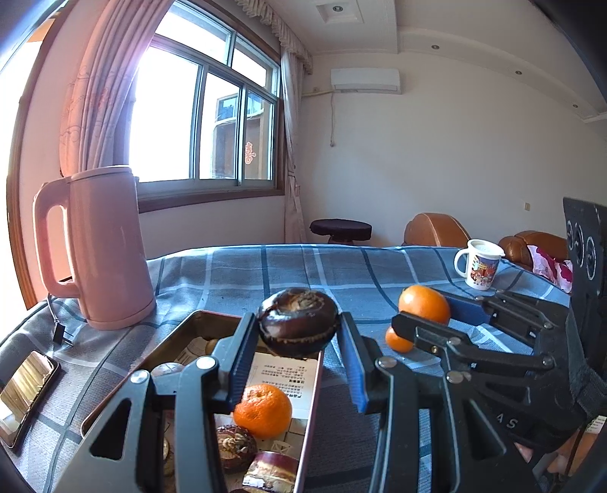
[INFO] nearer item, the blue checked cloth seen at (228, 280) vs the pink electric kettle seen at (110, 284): the pink electric kettle
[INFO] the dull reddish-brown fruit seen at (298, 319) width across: 4 cm
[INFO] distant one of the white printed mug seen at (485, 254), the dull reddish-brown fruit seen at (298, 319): the white printed mug
